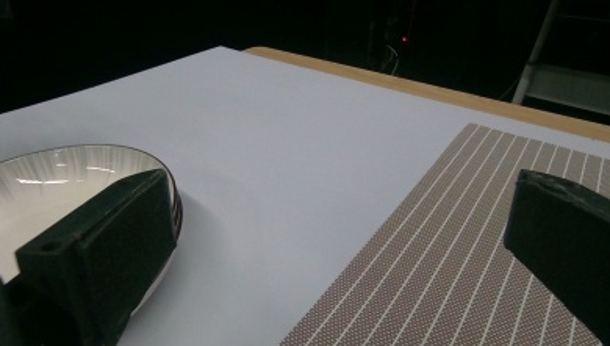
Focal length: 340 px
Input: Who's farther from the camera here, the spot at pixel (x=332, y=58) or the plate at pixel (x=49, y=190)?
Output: the spot at pixel (x=332, y=58)
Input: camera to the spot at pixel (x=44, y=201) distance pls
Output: about 27.0 cm
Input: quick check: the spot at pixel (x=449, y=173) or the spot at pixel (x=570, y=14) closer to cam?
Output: the spot at pixel (x=449, y=173)
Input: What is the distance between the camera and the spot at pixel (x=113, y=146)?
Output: about 27.4 cm
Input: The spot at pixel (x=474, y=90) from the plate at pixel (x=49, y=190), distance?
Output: about 173.8 cm
